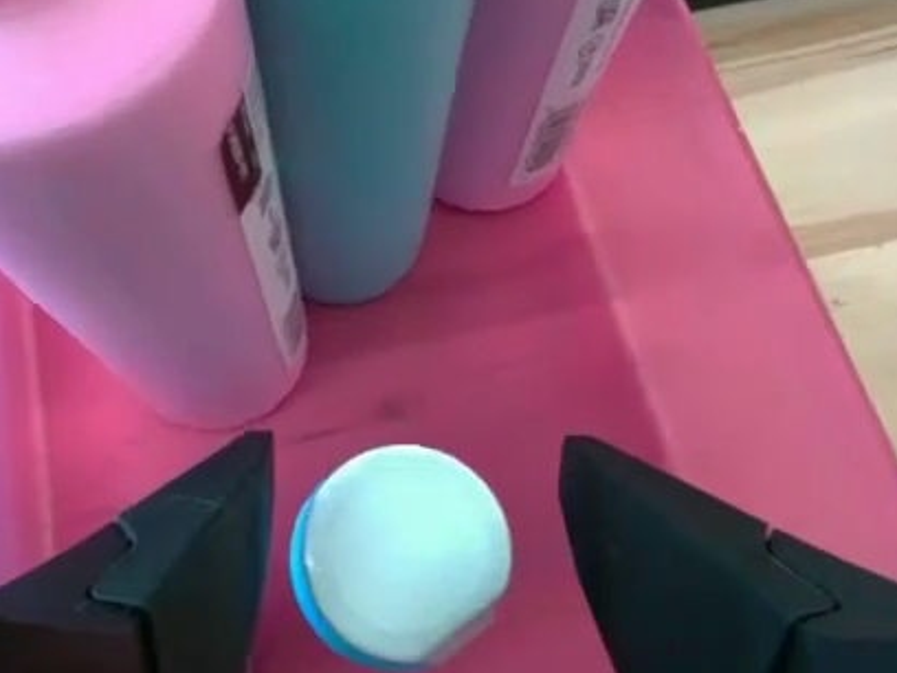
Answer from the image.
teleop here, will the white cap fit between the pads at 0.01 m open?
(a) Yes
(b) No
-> b
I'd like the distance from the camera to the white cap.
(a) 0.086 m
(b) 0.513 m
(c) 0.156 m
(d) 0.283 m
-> a
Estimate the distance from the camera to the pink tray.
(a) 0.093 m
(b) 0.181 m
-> b
